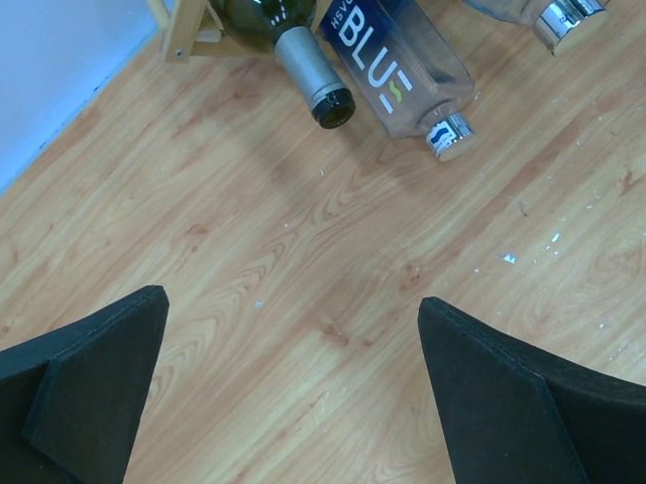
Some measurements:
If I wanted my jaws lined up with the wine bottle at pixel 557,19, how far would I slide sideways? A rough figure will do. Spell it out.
Six inches right
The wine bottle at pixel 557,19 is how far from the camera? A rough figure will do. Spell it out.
Ten inches
